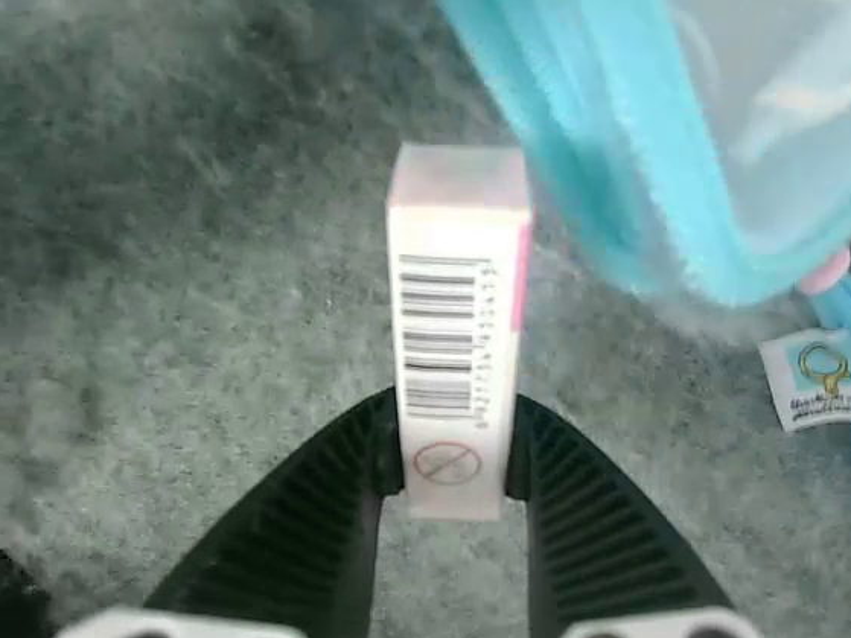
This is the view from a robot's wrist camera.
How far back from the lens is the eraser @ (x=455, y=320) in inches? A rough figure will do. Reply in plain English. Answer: It's roughly 4 inches from the lens.
